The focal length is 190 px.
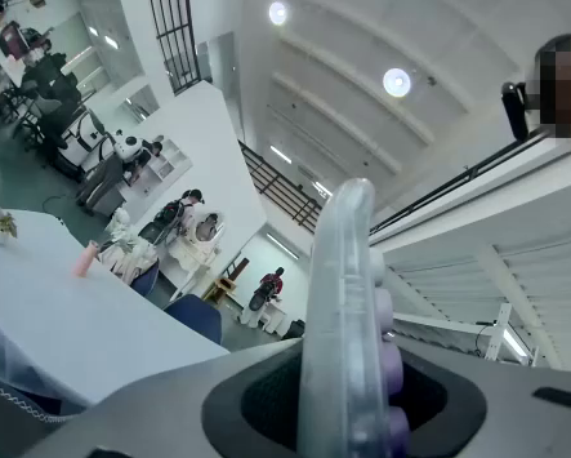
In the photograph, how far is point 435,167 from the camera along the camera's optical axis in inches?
162.00

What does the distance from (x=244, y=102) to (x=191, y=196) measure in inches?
186.30

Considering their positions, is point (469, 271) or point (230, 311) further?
point (230, 311)

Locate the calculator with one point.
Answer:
(346,345)

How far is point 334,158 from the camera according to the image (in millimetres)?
7201

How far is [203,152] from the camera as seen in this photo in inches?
153.33

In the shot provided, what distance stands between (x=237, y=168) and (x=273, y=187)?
189.6 centimetres

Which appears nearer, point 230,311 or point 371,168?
point 230,311

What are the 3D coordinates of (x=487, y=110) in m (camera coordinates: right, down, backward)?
(3.919, -2.671, -2.315)

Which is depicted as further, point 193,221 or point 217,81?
point 217,81

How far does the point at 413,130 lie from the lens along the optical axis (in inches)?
170.76

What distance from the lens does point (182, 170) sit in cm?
369.4

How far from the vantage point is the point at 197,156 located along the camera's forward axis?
385.0 centimetres

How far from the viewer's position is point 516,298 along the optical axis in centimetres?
107.2

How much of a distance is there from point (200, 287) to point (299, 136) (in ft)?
21.694

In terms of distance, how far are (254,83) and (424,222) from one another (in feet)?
21.865

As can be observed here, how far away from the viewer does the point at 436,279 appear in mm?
2302

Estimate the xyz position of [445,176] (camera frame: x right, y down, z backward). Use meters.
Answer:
(3.980, -1.485, -3.841)
